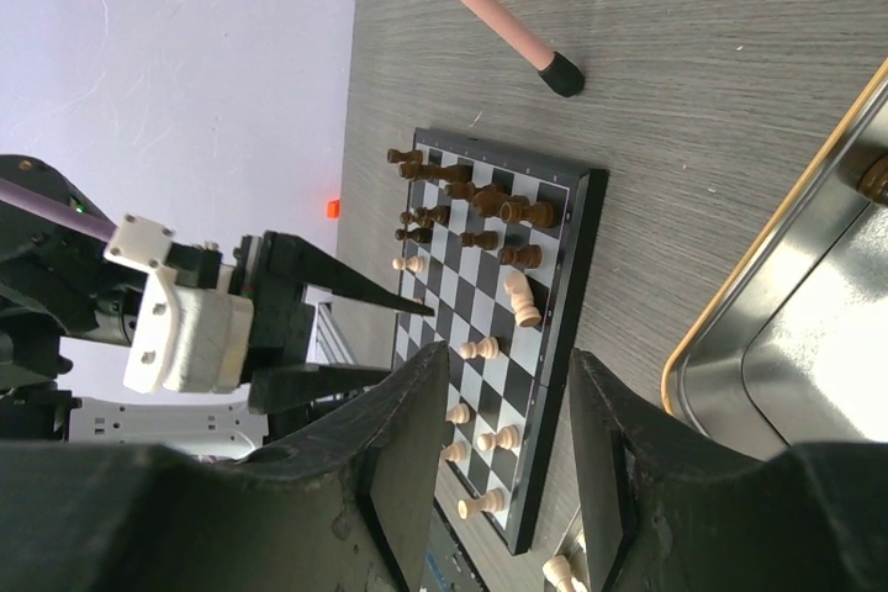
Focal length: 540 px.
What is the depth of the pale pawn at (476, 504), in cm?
41.1
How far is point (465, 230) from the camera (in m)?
0.439
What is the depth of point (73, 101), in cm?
69.2
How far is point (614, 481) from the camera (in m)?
0.077
